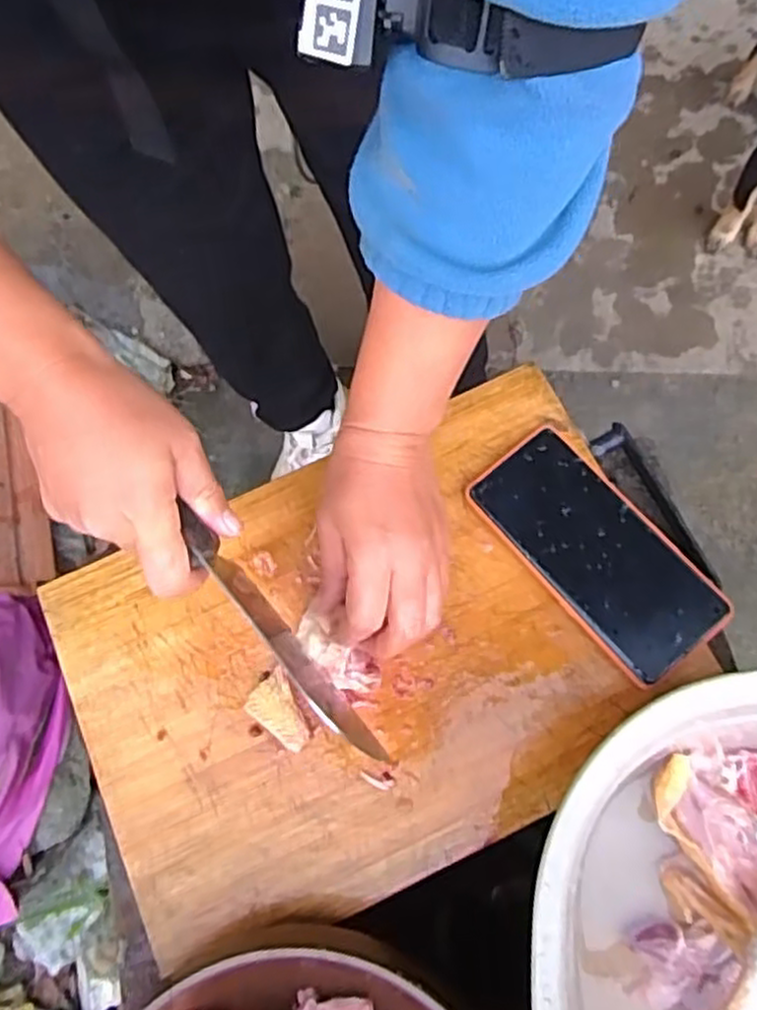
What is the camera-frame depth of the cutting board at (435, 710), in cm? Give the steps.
Edge pixels: (136, 907), (705, 645)
Physical size across the view ~ 38.0 cm
Size in the image = sqrt((705 - 136)**2 + (907 - 645)**2) = 626 px
Focal length ~ 740 px
Depth = focal length * physical size / size in the image = 740 * 38.0 / 626 = 44.9 cm
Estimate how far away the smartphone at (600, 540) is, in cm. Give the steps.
Edge pixels: (507, 453), (692, 650)
Physical size across the view ~ 16.6 cm
Size in the image = sqrt((692 - 507)**2 + (650 - 453)**2) = 270 px
Depth = focal length * physical size / size in the image = 740 * 16.6 / 270 = 45.5 cm
